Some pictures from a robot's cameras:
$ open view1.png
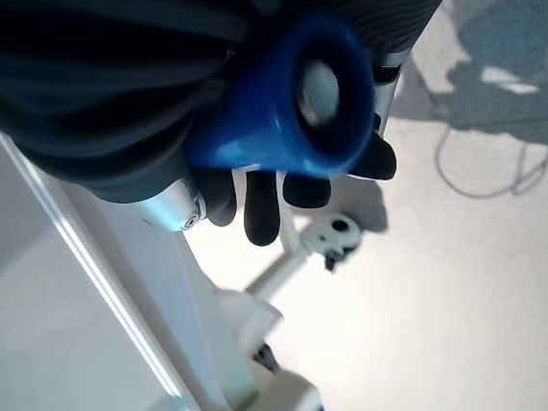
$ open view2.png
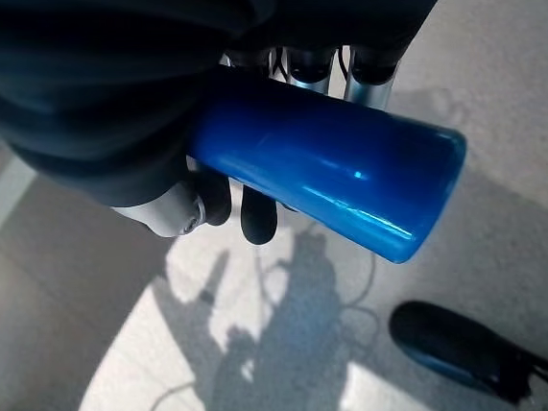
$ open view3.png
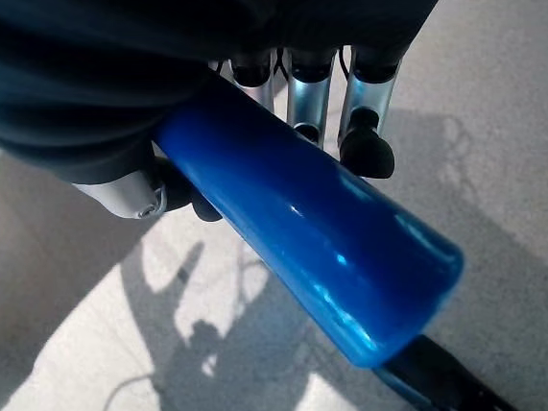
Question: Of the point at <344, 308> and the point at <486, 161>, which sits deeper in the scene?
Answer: The point at <486, 161>

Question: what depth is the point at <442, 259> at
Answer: 0.070m

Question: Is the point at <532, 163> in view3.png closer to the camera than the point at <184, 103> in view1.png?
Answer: No

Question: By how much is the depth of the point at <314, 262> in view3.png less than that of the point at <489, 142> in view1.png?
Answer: 0.370m

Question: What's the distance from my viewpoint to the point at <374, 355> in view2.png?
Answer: 0.457m

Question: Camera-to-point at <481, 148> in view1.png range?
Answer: 0.452m

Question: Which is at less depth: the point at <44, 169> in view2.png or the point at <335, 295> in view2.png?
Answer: The point at <44, 169> in view2.png

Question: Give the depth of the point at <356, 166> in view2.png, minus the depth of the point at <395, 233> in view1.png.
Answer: -0.499m

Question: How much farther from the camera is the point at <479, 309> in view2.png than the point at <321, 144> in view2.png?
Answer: 0.367m

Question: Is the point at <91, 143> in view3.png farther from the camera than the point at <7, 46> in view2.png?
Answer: Yes

